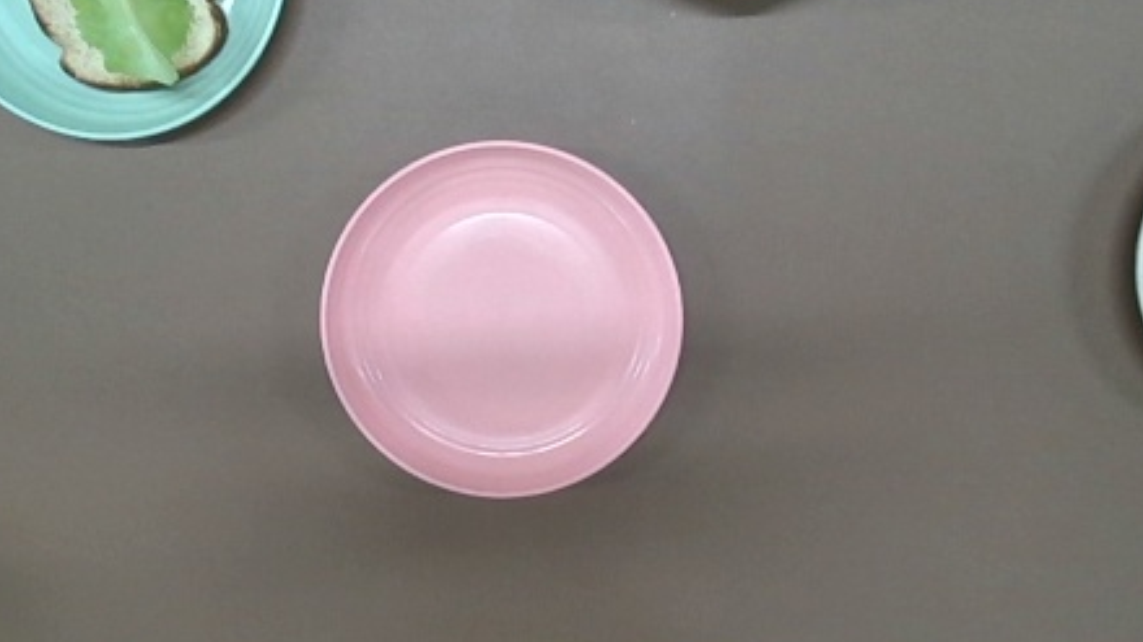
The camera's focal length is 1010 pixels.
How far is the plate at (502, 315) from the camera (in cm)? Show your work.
Actual size: about 19.7 cm
Edges: (341, 399), (660, 240)
Apparent size = sqrt((660 - 341)^2 + (399 - 240)^2) = 356 px
Distance from the camera = focal length * actual size / apparent size = 1010 * 19.7 / 356 = 55.9 cm
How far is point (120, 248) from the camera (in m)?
0.576
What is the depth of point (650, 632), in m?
0.601
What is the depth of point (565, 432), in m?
0.578
